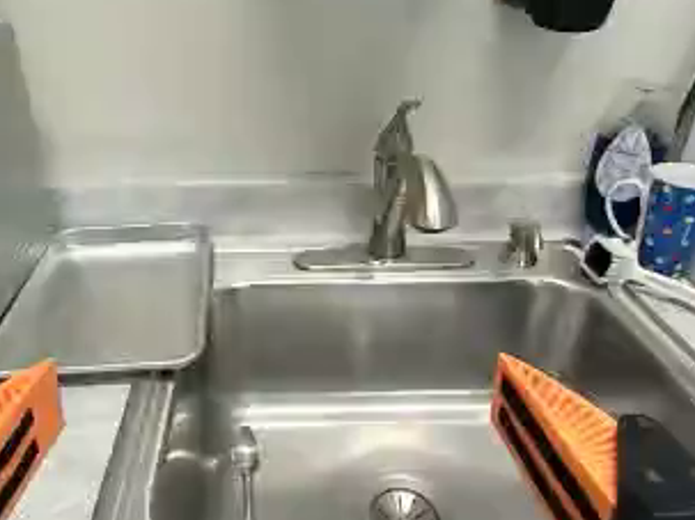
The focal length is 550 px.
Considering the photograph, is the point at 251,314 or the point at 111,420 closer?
the point at 111,420

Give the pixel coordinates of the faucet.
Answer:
[400,193]

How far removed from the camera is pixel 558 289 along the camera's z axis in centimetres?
79.5

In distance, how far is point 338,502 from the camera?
0.710 meters

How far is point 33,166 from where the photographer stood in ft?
2.264

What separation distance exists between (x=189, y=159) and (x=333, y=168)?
0.721 feet

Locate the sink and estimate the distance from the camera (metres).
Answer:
[434,468], 0.769 metres

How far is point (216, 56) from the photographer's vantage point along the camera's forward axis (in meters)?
0.726

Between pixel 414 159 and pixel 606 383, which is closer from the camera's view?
pixel 414 159

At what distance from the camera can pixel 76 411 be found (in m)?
0.521

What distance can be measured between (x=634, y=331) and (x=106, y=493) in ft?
2.022

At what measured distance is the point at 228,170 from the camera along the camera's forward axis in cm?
81.4

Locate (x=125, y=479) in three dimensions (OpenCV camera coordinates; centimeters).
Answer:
(-19.5, 19.4, 46.3)

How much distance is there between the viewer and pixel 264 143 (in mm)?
802

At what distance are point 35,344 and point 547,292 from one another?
660mm

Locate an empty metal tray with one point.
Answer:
(104, 298)

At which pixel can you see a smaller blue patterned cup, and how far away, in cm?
(684,221), 75.3 cm

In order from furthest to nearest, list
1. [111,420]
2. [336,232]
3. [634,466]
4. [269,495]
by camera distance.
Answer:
1. [336,232]
2. [269,495]
3. [111,420]
4. [634,466]

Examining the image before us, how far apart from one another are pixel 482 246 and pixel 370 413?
0.994ft

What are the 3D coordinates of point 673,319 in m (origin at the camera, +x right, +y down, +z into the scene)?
(0.394, 0.072, 0.733)

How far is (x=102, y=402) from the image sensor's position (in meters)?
0.535
